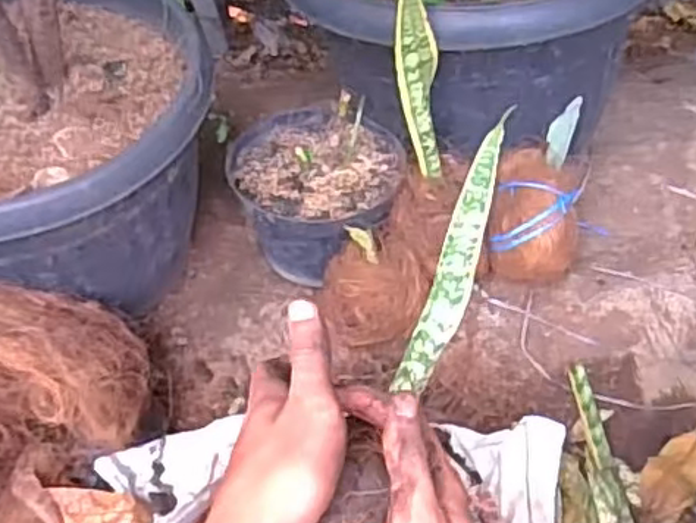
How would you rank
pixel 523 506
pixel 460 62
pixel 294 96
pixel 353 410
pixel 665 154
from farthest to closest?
pixel 294 96, pixel 665 154, pixel 460 62, pixel 523 506, pixel 353 410

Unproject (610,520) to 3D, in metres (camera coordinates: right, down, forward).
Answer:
(0.221, 0.219, 0.677)

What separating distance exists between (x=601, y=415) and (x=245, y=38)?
3.052ft

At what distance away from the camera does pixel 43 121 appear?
31.57 inches

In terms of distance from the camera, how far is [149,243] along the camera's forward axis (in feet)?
2.616

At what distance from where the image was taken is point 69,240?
0.707 meters

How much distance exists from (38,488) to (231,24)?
0.934 m

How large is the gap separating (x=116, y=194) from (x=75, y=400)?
0.531ft

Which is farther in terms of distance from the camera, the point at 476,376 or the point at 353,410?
the point at 476,376

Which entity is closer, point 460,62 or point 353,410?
point 353,410

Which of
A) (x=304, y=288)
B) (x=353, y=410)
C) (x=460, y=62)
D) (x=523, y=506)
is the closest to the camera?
(x=353, y=410)

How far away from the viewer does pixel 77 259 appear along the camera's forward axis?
74.1cm

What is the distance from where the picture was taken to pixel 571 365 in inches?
31.25

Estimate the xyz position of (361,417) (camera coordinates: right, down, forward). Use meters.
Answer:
(0.008, 0.077, 0.410)

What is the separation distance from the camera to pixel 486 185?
0.500 m

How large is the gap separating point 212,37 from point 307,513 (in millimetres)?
1111

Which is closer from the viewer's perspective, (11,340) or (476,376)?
(11,340)

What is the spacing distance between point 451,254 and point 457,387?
330 mm

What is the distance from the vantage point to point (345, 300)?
0.785 meters

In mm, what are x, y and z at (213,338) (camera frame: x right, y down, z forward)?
(-132, 77, 857)

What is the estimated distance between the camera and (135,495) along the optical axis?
699 mm

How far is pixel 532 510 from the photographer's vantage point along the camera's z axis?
0.656 m

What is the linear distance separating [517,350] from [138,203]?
1.244 feet
